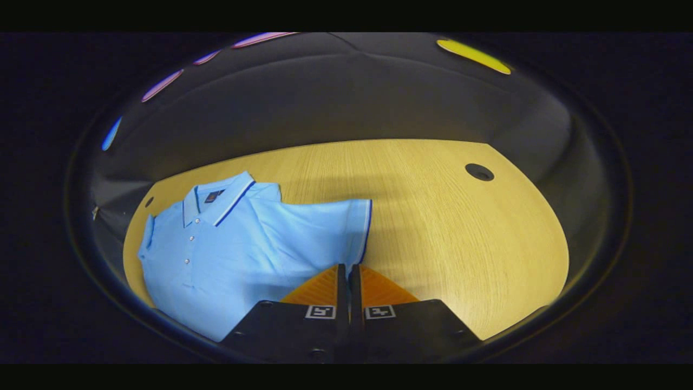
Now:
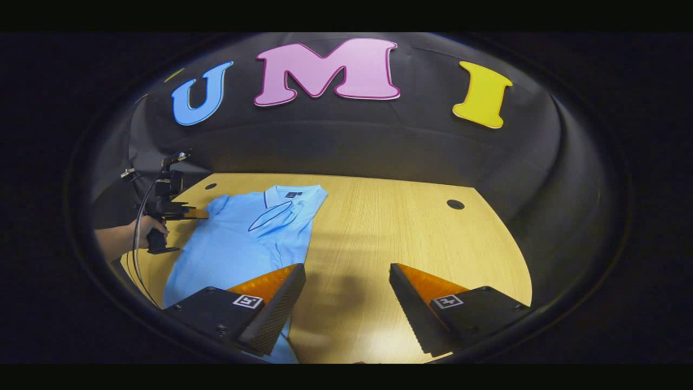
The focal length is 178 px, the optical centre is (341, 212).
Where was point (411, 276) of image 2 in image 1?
on the gripper
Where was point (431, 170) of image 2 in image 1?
[427, 119]
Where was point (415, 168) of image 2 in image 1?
[402, 118]
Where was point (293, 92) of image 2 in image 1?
out of view
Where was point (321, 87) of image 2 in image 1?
out of view
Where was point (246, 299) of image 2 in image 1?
on the gripper
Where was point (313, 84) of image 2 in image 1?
out of view
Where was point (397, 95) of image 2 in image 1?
out of view
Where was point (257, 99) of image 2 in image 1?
out of view
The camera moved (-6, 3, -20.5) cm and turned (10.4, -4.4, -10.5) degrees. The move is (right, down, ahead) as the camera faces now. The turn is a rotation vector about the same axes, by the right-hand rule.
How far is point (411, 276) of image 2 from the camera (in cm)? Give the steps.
In image 1: it moves with the camera, so can't triangulate
Estimated depth: about 11.8 cm
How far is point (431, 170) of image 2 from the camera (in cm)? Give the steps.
In image 1: (427, 119)
Lens distortion: too large to triangulate
Estimated depth: about 49.4 cm
